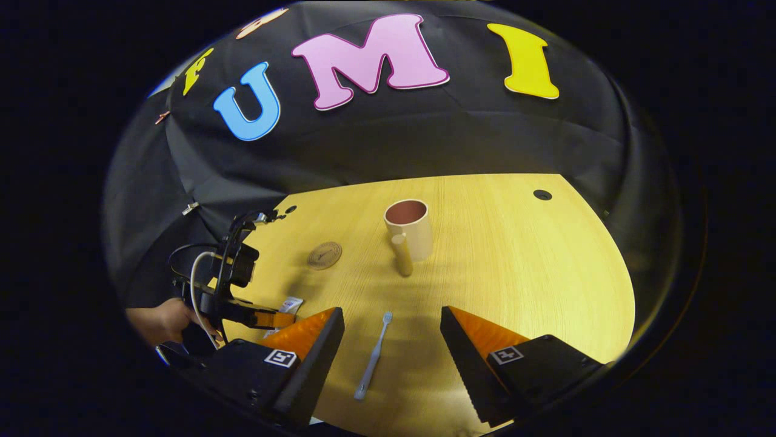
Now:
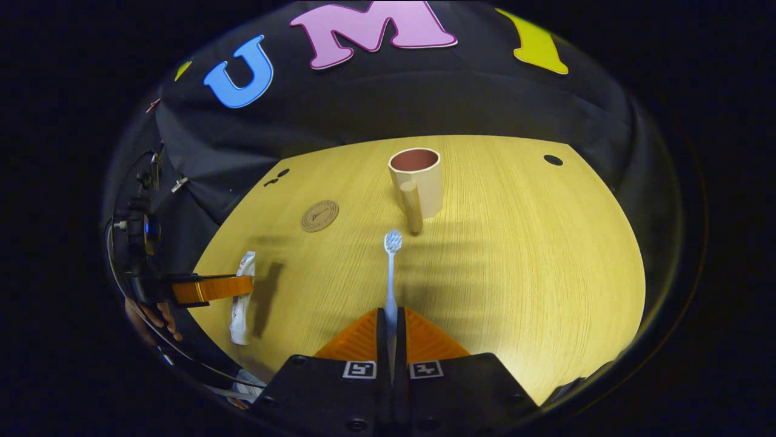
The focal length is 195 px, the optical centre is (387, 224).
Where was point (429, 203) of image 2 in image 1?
[418, 250]
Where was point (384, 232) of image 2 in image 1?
[380, 275]
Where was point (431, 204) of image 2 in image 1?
[420, 251]
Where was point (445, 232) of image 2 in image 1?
[433, 274]
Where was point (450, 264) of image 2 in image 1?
[435, 302]
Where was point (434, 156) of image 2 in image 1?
[423, 208]
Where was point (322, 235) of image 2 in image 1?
[327, 273]
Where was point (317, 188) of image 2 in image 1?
[323, 228]
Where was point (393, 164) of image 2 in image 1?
[387, 216]
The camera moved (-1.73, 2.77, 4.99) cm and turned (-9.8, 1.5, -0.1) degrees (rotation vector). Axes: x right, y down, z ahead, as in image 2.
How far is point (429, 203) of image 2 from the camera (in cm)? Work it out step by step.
Same point in image 1: (418, 250)
Lens distortion: small
Corrected for the turn = (418, 250) rotated by (9.8, -1.5, 0.1) degrees = (413, 217)
Disparity in x = 413 − 429 = -16 px
Pixels from centre = 413 − 387 = 26 px
Depth = (focal length × move right − pixels from centre × move ahead) ÷ disparity = (195 × (-1.73) − 26 × 4.99) ÷ (-16) = (-337.35 − 129.74) ÷ (-16) = -467.09 ÷ (-16) = 29.2 cm
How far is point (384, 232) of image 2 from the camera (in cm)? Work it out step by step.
Same point in image 1: (380, 275)
Lens distortion: too large to triangulate
Depth by eye ≈ 31.9 cm
